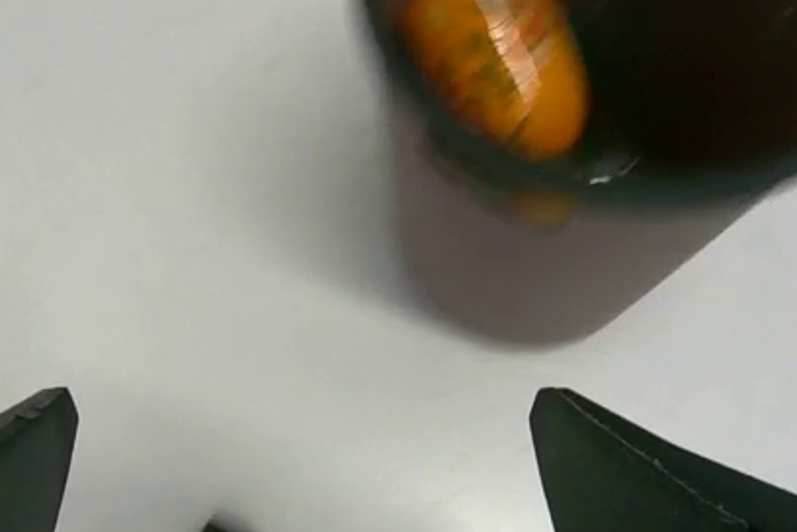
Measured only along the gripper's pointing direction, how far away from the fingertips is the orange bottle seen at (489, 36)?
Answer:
About 0.204 m
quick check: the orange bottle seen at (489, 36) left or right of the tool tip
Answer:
Right
